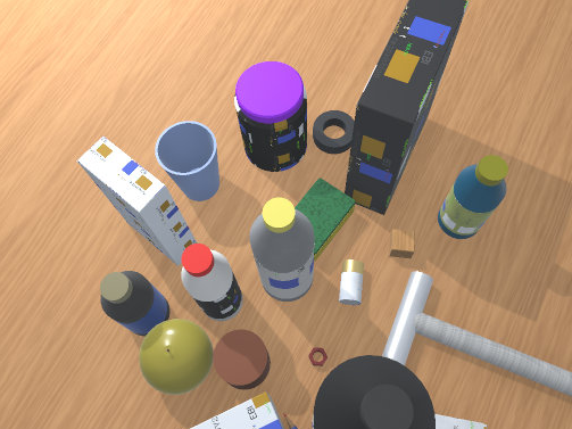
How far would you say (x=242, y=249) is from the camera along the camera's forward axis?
70.4 cm

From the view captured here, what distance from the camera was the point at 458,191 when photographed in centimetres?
61.5

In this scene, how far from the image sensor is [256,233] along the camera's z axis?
541 millimetres

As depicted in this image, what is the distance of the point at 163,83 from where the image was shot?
0.810m

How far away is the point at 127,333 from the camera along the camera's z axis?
66.8 cm

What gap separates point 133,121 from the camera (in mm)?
786

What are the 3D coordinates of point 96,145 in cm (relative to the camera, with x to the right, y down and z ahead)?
(-19.8, -7.2, 56.7)

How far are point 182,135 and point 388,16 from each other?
0.385 m

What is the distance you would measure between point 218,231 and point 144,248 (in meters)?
0.098

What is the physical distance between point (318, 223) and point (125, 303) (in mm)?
248

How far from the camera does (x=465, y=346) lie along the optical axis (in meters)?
0.625

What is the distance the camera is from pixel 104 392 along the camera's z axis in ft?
2.107

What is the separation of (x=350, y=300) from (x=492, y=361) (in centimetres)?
16.9

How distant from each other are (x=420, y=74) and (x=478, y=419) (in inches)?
14.97

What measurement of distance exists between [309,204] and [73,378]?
0.353m

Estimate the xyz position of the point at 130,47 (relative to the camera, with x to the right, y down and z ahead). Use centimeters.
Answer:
(-24.0, -25.8, 83.9)

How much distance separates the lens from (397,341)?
2.055ft

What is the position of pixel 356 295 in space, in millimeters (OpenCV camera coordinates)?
(83, 95, 651)
